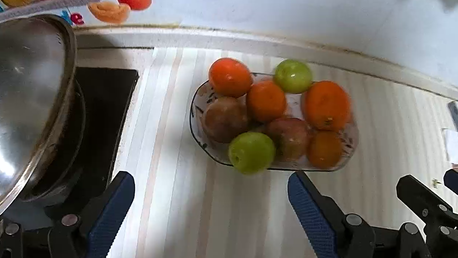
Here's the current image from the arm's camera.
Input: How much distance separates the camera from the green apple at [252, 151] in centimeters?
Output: 25.9 cm.
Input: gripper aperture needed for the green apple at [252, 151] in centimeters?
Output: 5.9 cm.
